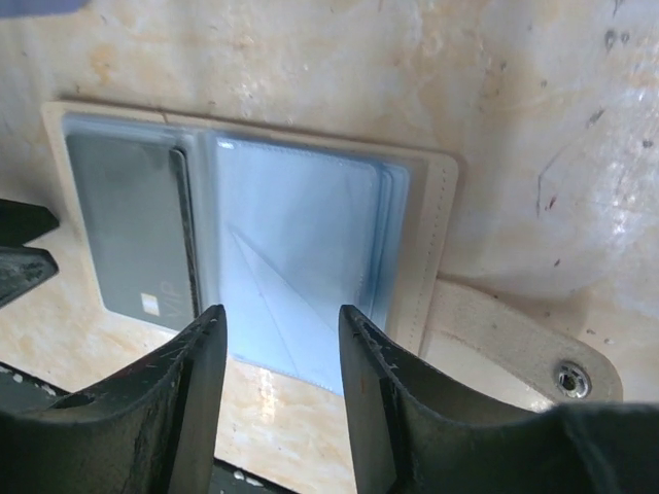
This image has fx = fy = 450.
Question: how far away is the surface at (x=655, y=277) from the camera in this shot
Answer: 126 mm.

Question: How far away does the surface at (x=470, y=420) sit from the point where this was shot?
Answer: 63 mm.

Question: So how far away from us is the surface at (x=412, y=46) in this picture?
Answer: 122 mm.

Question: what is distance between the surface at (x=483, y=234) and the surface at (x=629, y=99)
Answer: 48 mm.

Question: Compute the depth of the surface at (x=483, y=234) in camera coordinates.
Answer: 137 mm.

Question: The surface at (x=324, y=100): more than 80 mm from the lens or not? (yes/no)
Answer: Yes.

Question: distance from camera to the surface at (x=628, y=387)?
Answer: 143 mm.

